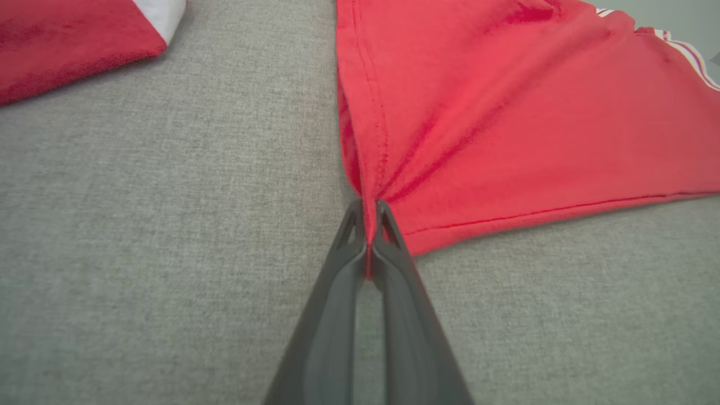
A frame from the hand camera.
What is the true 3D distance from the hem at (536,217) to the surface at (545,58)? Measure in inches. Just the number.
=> 5.6
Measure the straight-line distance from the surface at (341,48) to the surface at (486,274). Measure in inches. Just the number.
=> 5.9
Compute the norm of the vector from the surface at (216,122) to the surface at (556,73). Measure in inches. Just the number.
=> 9.1
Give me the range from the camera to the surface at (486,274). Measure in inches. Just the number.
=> 4.5
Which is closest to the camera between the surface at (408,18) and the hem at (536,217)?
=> hem at (536,217)
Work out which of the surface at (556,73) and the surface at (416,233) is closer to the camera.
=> surface at (416,233)
